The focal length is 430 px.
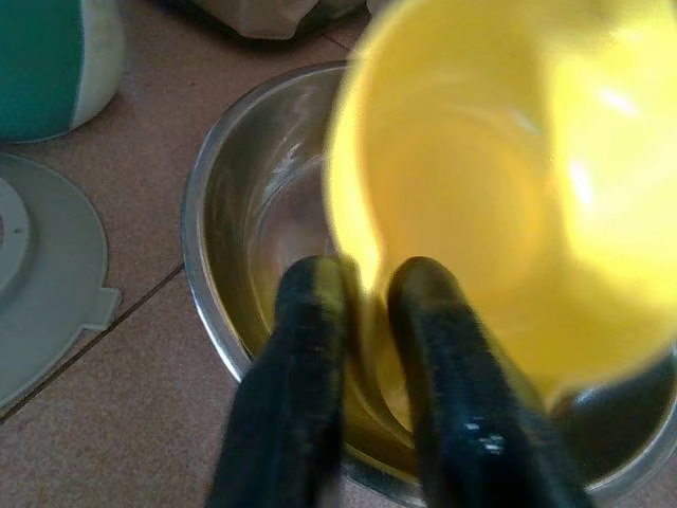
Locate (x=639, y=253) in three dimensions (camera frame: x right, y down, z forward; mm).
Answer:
(99, 0, 140)

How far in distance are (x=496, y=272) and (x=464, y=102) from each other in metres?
0.061

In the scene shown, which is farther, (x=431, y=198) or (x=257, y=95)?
(x=257, y=95)

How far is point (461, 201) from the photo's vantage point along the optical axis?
0.483ft

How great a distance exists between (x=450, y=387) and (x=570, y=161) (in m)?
0.128

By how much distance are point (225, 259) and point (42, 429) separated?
67mm

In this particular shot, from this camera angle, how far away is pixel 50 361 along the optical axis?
0.120 meters

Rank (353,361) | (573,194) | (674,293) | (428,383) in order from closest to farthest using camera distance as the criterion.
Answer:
1. (428,383)
2. (353,361)
3. (674,293)
4. (573,194)

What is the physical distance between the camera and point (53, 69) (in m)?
0.128

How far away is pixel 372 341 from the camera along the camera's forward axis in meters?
0.086

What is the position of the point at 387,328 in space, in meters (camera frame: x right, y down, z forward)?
(0.010, 0.015, 0.087)

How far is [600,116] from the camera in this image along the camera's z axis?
0.147m

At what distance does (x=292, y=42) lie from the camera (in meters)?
0.216

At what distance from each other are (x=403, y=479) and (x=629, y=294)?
0.101 meters

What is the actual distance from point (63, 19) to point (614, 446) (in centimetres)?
20.0

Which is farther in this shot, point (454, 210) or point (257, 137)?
point (257, 137)

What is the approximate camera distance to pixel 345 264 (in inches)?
3.56

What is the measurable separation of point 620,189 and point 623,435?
80mm

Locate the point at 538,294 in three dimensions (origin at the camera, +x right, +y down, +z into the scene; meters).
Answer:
(0.070, 0.014, 0.149)

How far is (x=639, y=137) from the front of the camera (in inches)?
5.58

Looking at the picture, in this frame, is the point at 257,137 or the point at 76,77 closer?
the point at 76,77

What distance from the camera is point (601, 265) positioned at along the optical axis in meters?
0.146

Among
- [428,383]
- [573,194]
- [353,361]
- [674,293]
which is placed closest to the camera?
[428,383]
